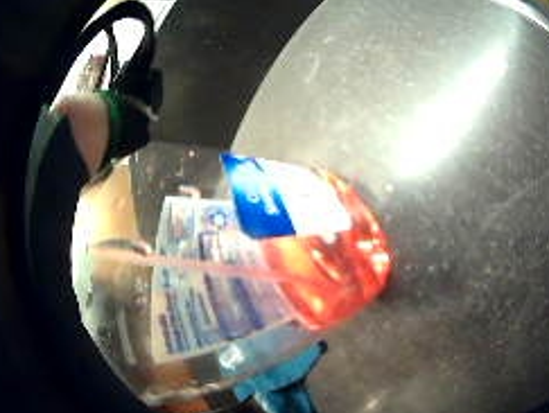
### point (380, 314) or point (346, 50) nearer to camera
point (380, 314)

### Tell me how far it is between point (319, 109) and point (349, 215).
4.6 inches

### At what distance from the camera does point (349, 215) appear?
3.6 inches

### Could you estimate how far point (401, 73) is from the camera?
3.1 inches

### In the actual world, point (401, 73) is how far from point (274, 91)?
7.8 inches

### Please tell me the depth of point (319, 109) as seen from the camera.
5.9 inches

